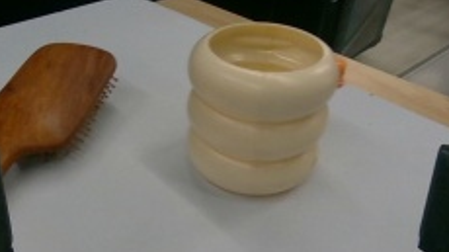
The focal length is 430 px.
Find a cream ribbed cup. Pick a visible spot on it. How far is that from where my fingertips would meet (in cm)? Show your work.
Where the fingertips would meet: at (218, 194), depth ~ 11.2 cm
Cream ribbed cup: at (264, 110), depth ~ 26.7 cm
Forward = object depth - fingertip depth = 26.7 - 11.2 = 15.5 cm
Right of the fingertips ~ 4.1 cm
Down from the fingertips ~ -4.4 cm
Total distance = sqrt(forward**2 + right**2 + down**2) = sqrt(15.5**2 + 4.1**2 + (-4.4)**2) = 16.6 cm
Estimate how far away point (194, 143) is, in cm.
32.3
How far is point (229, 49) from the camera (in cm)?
31.8
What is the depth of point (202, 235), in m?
0.29
